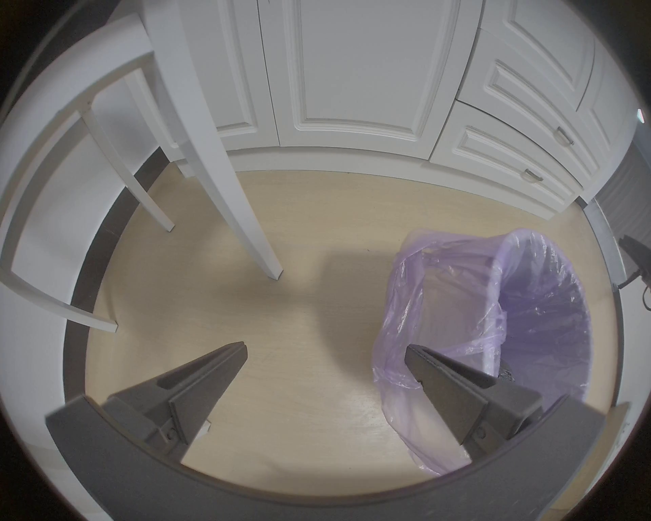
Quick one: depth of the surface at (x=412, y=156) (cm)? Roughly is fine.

~40 cm

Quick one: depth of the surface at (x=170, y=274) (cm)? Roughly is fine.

~34 cm

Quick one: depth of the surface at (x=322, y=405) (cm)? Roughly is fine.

~24 cm

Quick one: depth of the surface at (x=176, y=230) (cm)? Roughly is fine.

~40 cm

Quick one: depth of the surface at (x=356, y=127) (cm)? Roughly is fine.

~35 cm

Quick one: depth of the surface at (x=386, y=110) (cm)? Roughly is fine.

~30 cm

